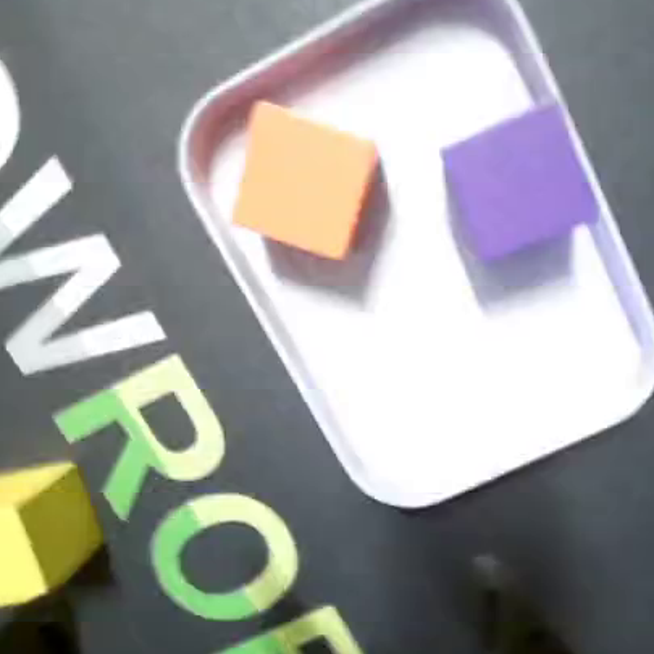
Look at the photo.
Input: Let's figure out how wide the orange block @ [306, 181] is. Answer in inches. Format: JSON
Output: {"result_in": 0.9}
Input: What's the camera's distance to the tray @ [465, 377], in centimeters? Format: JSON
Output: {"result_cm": 14.0}
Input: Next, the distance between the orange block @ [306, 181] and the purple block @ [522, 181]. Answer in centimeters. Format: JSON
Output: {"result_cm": 4.1}
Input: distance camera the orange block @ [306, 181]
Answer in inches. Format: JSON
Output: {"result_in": 4.2}
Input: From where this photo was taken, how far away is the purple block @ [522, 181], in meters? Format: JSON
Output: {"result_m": 0.104}
